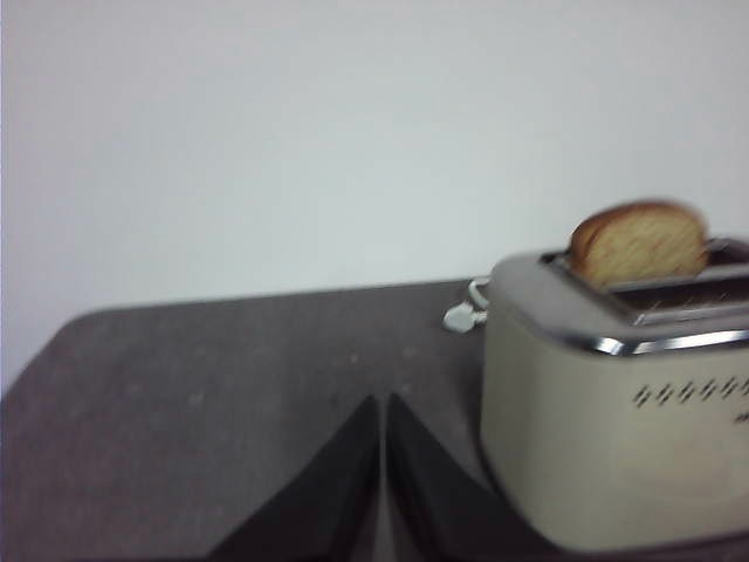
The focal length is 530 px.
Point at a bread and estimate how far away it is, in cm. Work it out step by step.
Pixel: (638, 240)
Edge pixels: (570, 250), (704, 233)
Size in pixels = sqrt((704 - 570)**2 + (250 - 233)**2) = 135 px
Physical size ~ 9.8 cm
Distance = focal length * physical size / size in pixels = 530 * 9.8 / 135 = 38.5 cm
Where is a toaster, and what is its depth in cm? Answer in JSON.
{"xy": [614, 397], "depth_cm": 30.1}
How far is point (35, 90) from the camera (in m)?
0.640
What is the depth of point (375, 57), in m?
0.686
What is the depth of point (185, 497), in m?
0.439
